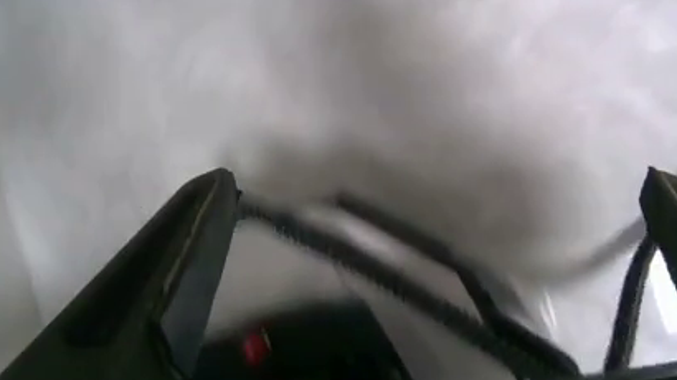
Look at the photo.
The camera is separated from the point at 327,185 by 76cm.
Of the point at 17,149 and the point at 260,109, the one with the larger depth is the point at 17,149.
In terms of distance to the camera, between the point at 40,207 and the point at 570,278 the larger belongs to the point at 40,207.
